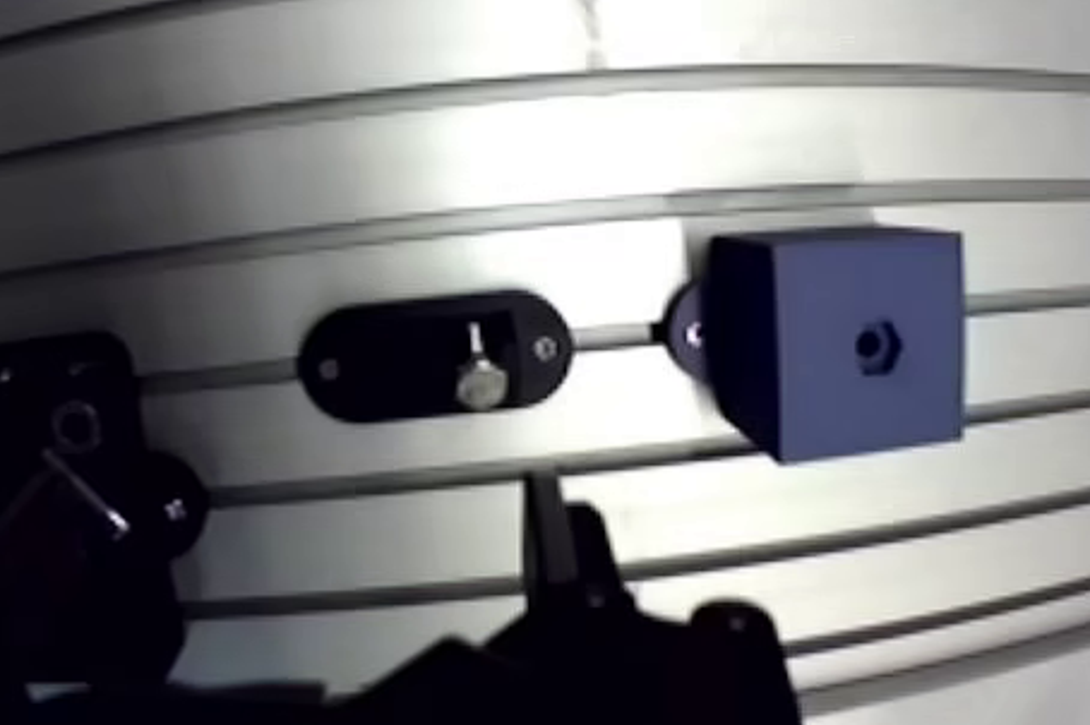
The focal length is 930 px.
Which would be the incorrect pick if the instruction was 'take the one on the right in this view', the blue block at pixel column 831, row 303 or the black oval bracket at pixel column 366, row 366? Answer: the black oval bracket
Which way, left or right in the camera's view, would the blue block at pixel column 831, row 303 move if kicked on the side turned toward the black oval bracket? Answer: right
